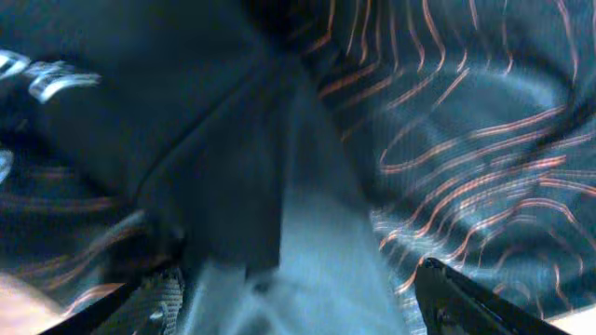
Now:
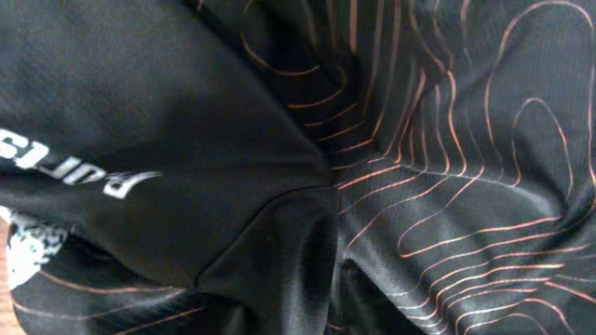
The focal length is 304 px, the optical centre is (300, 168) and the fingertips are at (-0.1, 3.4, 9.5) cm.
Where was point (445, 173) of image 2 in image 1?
[420, 68]
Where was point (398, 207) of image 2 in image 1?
[377, 119]
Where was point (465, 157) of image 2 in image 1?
[444, 48]
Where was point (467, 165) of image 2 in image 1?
[447, 55]
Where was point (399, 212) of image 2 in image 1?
[378, 126]
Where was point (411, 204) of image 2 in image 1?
[392, 114]
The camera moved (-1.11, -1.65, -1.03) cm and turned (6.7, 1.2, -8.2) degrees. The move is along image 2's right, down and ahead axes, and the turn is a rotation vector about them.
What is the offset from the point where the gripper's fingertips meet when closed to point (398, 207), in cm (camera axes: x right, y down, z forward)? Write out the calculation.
Match in image 1: (377, 119)
Lens distortion: small
Corrected for the turn = (377, 119) rotated by (-6.7, -1.2, 8.2) degrees = (373, 166)
Shift in y = 166 - 207 = -41 px
Pixels from centre = 166 - 168 = -2 px
Depth = (focal length * move down - pixels from centre * move ahead) / shift = (304 * (-1.65) - (-2) * (-1.03)) / (-41) = (-501.6 - 2.06) / (-41) = -503.66 / (-41) = 12.3 cm
Right of the camera = (x - centre x) * depth / focal length = (398 - 300) * 12.3 / 304 = 4.0 cm
Down from the camera = (y - centre y) * depth / focal length = (207 - 168) * 12.3 / 304 = 1.6 cm
Offset = (right, down, depth) - fingertips = (4.0, 1.6, 12.3) - (-0.1, 3.4, 9.5) = (4.1, -1.8, 2.8) cm
Would closing now pinch that exact spot? no
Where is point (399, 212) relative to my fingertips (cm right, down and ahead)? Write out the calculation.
Match in image 1: (378, 126)
Lens distortion: small
Corrected for the turn = (378, 126) rotated by (-6.7, -1.2, 8.2) degrees = (373, 173)
Shift in y = 173 - 212 = -39 px
Pixels from centre = 173 - 168 = 5 px
Depth = (focal length * move down - pixels from centre * move ahead) / shift = (304 * (-1.65) - 5 * (-1.03)) / (-39) = (-501.6 - (-5.15)) / (-39) = -496.45 / (-39) = 12.7 cm
Right of the camera = (x - centre x) * depth / focal length = (399 - 300) * 12.7 / 304 = 4.1 cm
Down from the camera = (y - centre y) * depth / focal length = (212 - 168) * 12.7 / 304 = 1.8 cm
Offset = (right, down, depth) - fingertips = (4.1, 1.8, 12.7) - (-0.1, 3.4, 9.5) = (4.2, -1.6, 3.2) cm
Would closing now pinch that exact spot? no
